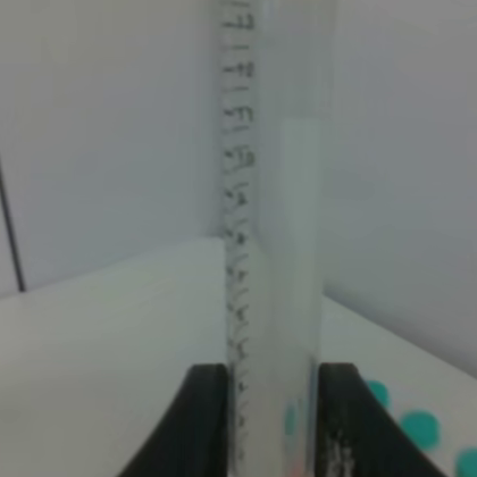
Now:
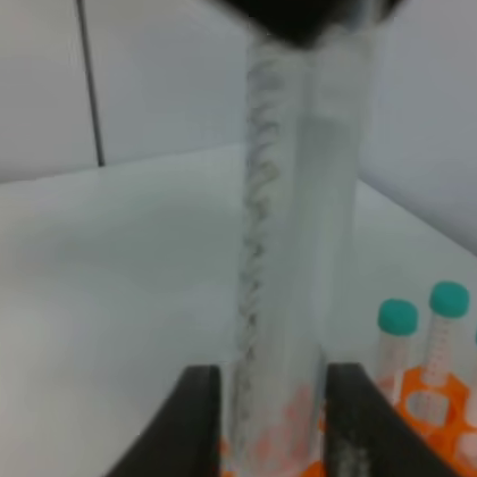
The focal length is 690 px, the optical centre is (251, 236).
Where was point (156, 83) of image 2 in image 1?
[70, 204]
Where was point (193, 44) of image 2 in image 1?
[104, 163]
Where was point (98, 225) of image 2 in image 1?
[22, 356]
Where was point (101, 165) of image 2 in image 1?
[22, 291]
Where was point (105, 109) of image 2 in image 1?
[21, 236]
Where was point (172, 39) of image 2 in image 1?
[82, 161]
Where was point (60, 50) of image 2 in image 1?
out of view
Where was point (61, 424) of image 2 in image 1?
out of view
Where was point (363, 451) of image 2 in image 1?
on the gripper
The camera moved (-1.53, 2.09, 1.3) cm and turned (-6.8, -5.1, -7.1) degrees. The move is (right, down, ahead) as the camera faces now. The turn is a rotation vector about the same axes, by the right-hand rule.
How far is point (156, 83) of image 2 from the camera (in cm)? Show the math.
In image 1: (70, 204)
Lens distortion: small
Corrected for the turn = (70, 204) rotated by (6.8, 5.1, 7.1) degrees = (142, 104)
Parallax in y = 104 - 83 = 21 px
Pixels from centre = 104 - 236 = -132 px
Depth = (focal length · move down - pixels from centre · move ahead) / parallax = (690 · 2.09 - (-132) · 1.3) / 21 = (1442.1 - (-171.6)) / 21 = 1613.7 / 21 = 76.8 cm
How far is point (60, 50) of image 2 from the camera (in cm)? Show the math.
In image 1: out of view, so can't triangulate
Depth by eye ≈ 70.8 cm
